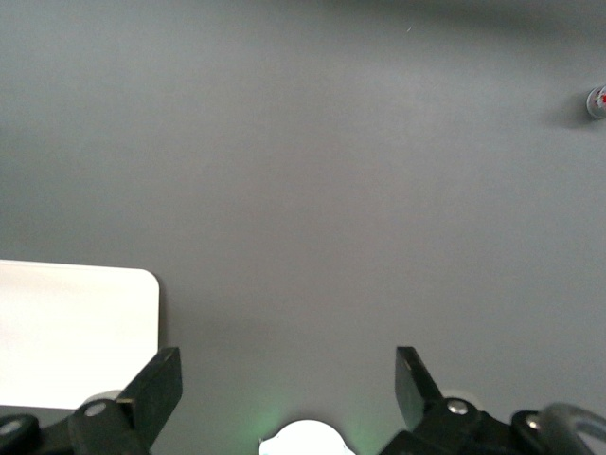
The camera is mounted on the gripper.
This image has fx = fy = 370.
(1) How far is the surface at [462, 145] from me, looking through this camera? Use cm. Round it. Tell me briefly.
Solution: From where the picture was taken, the surface at [462, 145] is about 61 centimeters away.
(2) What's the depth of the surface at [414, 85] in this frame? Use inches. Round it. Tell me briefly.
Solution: The surface at [414, 85] sits 24 inches from the camera.
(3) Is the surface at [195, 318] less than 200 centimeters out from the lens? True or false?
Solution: true
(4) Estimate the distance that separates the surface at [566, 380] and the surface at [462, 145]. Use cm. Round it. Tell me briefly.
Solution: The surface at [566, 380] and the surface at [462, 145] sit about 48 centimeters from each other.
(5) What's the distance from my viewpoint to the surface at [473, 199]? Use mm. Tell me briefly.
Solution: The surface at [473, 199] sits 625 millimeters from the camera.
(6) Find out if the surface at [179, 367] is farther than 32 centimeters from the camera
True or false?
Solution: false
